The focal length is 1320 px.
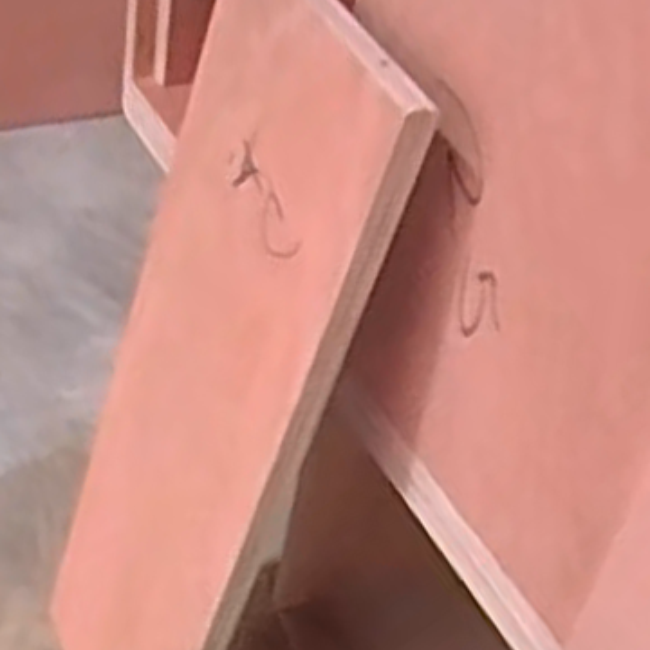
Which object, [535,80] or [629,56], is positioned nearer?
[629,56]

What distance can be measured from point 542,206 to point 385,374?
16.2cm

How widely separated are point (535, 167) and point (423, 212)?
0.086 meters

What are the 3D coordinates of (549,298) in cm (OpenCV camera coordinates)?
(10.3, -1.2, 61.9)

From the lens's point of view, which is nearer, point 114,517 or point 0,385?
point 114,517

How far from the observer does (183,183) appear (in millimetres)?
790

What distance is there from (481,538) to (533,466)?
0.065m

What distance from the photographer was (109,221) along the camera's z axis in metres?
1.344

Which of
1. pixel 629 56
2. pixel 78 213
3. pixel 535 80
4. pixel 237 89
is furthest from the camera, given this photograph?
pixel 78 213

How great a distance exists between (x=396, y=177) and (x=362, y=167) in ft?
0.068

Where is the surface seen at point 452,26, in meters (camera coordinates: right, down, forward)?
(0.060, -0.141, 0.636)

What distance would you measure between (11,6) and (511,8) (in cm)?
101.4

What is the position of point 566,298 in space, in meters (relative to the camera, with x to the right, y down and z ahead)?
(0.108, -0.012, 0.607)

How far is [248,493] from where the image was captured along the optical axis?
29.12 inches

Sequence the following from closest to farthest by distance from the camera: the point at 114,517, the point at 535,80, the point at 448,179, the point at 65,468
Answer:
1. the point at 535,80
2. the point at 448,179
3. the point at 114,517
4. the point at 65,468

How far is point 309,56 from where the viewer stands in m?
0.667

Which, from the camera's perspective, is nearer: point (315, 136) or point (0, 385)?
point (315, 136)

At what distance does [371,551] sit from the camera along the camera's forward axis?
1038mm

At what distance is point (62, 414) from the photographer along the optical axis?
1.207 metres

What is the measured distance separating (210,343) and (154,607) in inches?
7.69

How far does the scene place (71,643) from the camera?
3.227 feet

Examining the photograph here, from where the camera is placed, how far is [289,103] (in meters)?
0.686

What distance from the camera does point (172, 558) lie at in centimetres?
83.5
